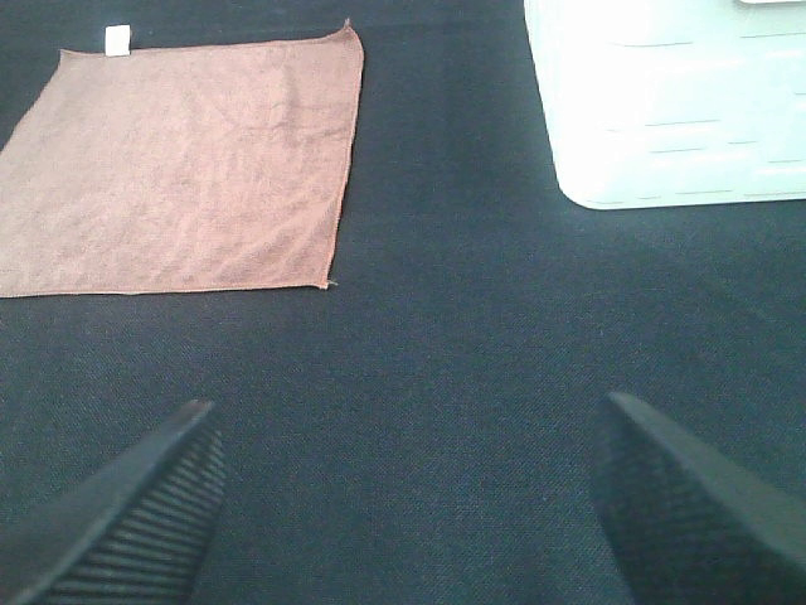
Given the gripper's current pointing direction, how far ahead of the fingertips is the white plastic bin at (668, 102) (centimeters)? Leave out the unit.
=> 28.7
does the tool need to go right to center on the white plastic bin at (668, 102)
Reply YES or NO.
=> YES.
